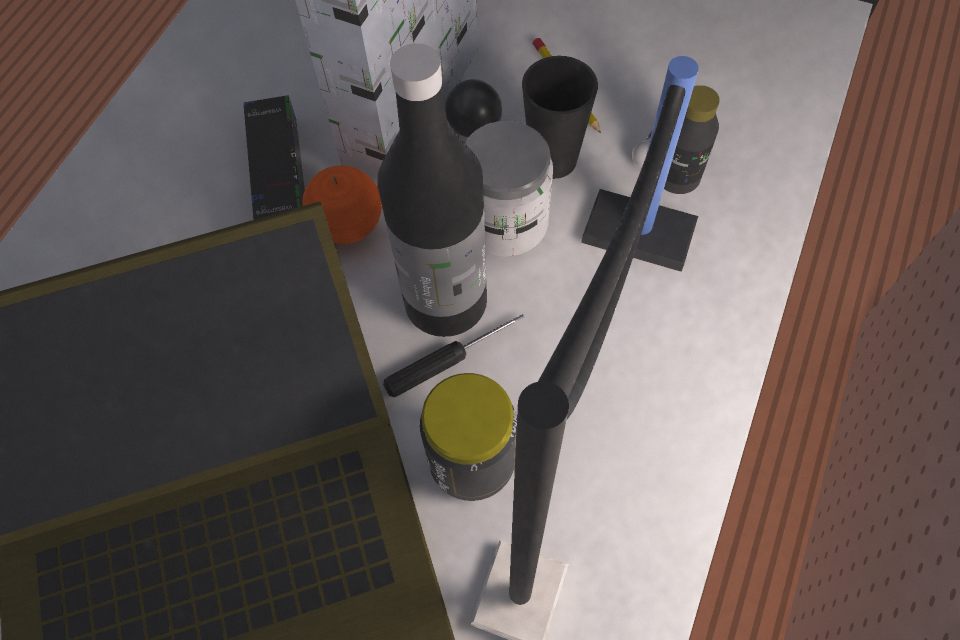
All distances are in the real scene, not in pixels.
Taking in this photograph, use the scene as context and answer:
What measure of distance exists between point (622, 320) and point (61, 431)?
468 millimetres

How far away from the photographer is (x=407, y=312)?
0.753 metres

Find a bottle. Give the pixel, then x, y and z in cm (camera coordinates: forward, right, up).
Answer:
(694,141), at (74.5, 19.0, 15.8)

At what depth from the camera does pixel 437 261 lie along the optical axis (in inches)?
24.97

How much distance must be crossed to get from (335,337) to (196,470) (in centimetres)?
16.0

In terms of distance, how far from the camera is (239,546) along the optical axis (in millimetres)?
661

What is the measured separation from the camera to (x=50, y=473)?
2.127 feet

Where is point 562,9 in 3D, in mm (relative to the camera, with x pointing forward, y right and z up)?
(928, 91, 342)

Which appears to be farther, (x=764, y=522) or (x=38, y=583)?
(x=764, y=522)

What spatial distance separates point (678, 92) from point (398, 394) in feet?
1.083

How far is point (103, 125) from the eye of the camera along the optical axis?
2.854 feet

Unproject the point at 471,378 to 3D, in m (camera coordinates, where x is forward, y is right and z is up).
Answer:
(0.615, -0.006, -0.043)

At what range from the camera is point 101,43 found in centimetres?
178.3

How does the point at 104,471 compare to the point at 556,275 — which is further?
the point at 556,275

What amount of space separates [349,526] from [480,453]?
0.480ft

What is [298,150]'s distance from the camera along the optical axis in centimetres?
83.5

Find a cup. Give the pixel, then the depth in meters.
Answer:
[560,93], 0.790 meters

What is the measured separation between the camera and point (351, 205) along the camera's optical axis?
0.746 metres

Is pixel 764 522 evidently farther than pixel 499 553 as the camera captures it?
Yes
